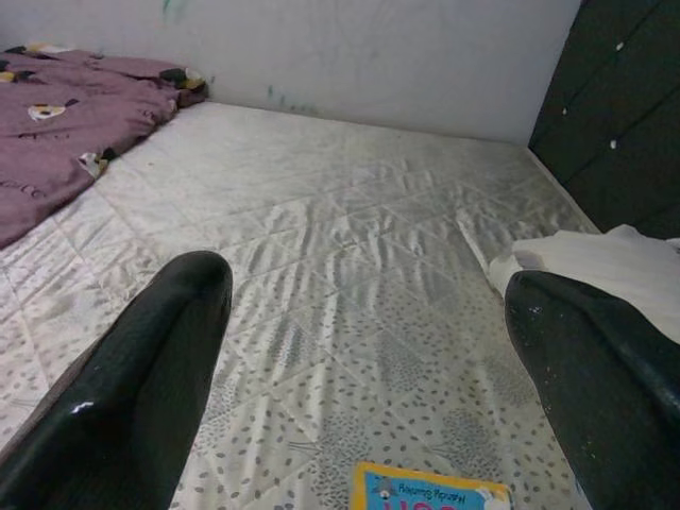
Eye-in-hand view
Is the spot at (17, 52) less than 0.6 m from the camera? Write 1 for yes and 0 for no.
0
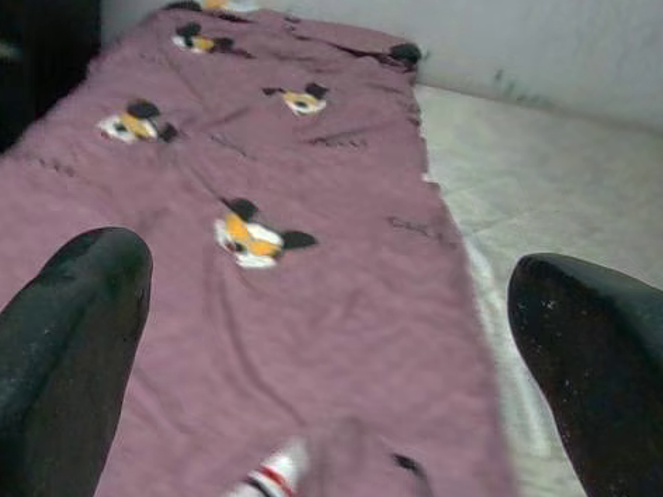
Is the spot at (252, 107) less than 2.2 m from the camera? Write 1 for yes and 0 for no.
1
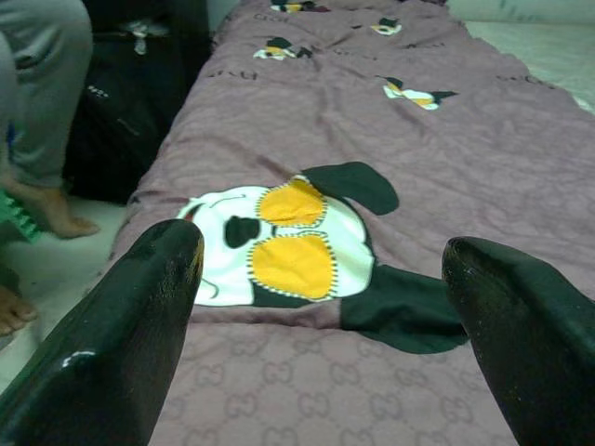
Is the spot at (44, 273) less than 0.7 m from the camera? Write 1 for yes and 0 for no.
0
